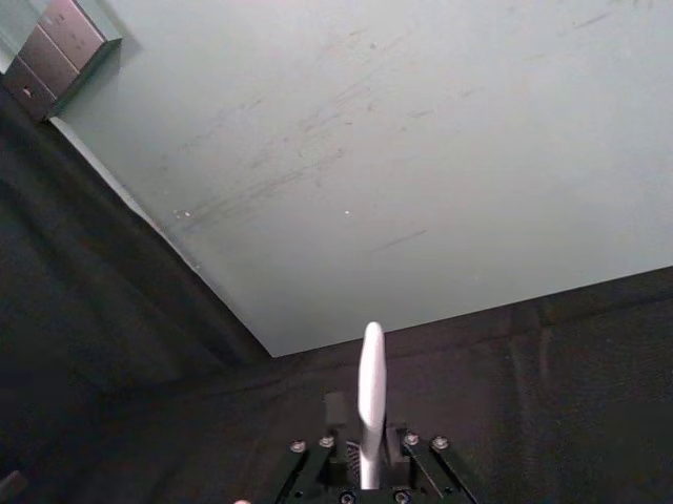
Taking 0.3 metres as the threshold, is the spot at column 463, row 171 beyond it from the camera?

yes

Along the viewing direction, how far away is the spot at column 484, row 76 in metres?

0.550 metres

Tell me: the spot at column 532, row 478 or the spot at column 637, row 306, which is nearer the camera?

the spot at column 532, row 478

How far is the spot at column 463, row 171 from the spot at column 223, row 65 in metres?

0.410 metres

